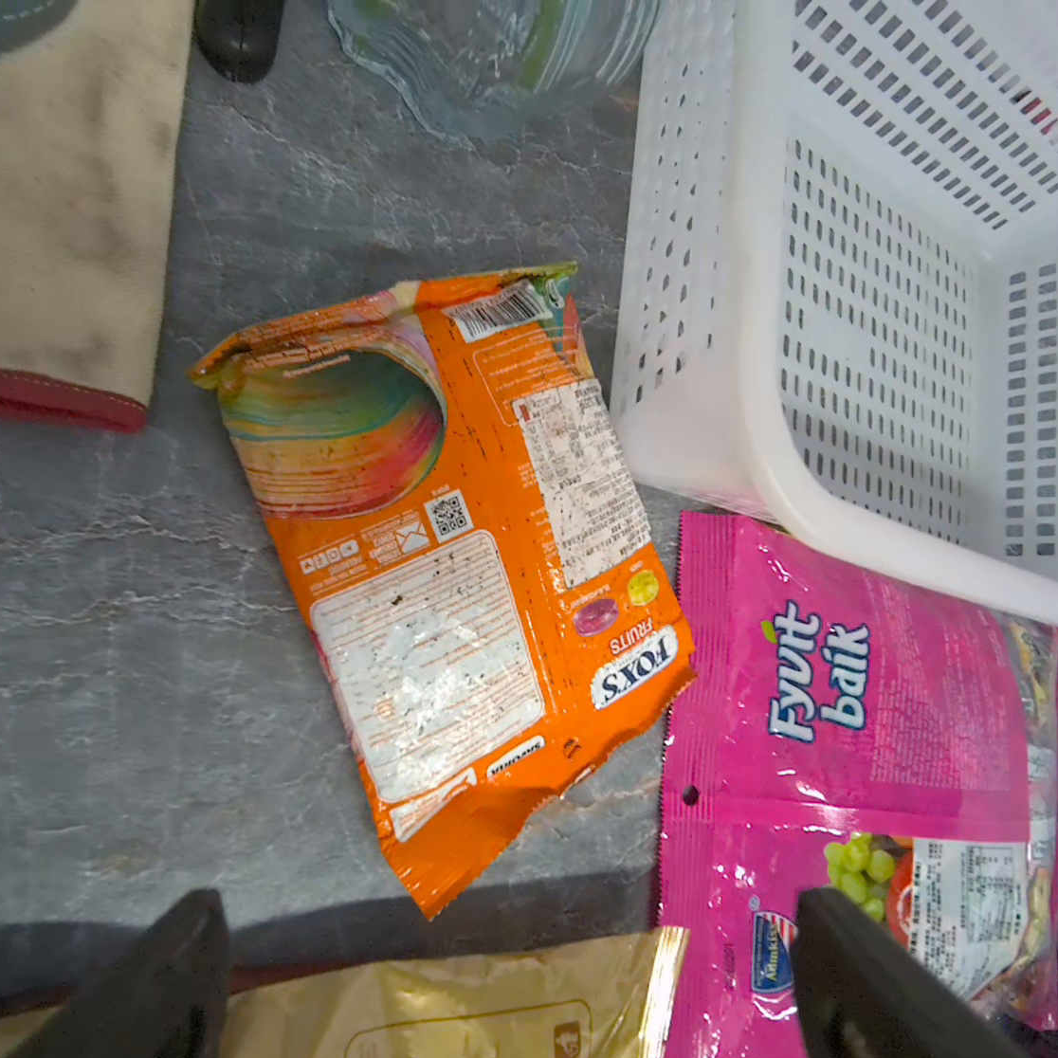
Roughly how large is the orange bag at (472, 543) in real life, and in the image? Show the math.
Real size ≈ 16.0 cm
Edges: (373, 295), (569, 786)
Apparent size = √((569 − 373)² + (786 − 295)²) = 529 px
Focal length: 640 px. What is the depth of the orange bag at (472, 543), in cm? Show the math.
Depth = focal length × real size / apparent size = 640 × 16.0 / 529 = 19.4 cm
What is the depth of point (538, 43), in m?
0.188
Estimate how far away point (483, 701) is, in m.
0.196
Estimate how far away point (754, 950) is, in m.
0.256
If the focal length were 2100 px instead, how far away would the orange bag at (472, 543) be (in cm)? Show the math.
Depth = focal length × real size / apparent size = 2100 × 16.0 / 529 = 63.5 cm
